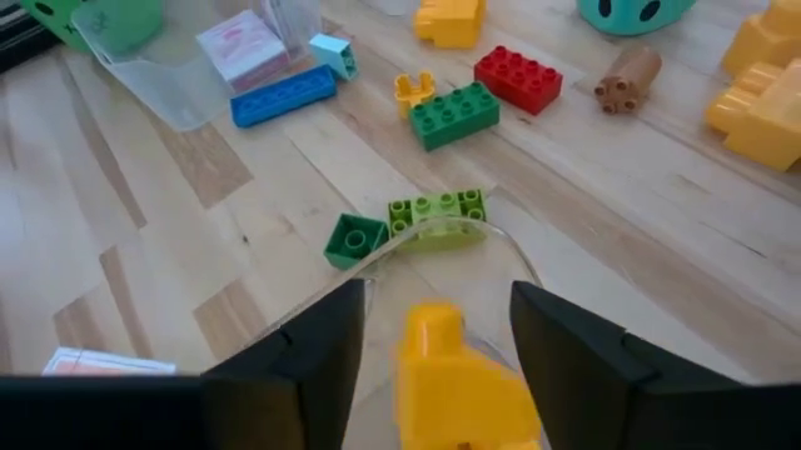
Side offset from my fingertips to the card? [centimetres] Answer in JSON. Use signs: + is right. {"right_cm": -16.6}
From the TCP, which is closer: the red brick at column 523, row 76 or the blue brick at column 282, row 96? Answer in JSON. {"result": "red brick"}
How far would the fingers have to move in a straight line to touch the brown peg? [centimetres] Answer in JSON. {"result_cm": 26.1}
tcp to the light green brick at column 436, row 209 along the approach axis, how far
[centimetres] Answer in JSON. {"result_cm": 15.8}
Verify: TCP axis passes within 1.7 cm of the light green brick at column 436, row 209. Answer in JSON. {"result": false}
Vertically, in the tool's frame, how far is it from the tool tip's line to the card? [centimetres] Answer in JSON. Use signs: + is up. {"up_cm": 8.2}
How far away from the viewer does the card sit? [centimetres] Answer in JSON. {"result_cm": 40.1}
